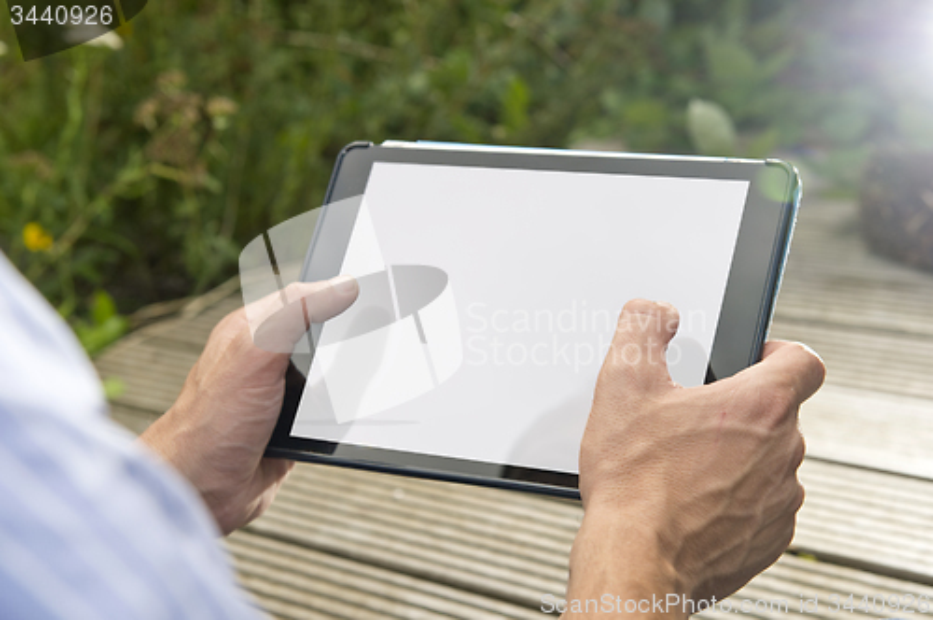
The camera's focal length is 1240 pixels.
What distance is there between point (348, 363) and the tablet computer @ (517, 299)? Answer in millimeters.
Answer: Close to 81 mm.
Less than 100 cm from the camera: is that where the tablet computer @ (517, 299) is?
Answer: Yes
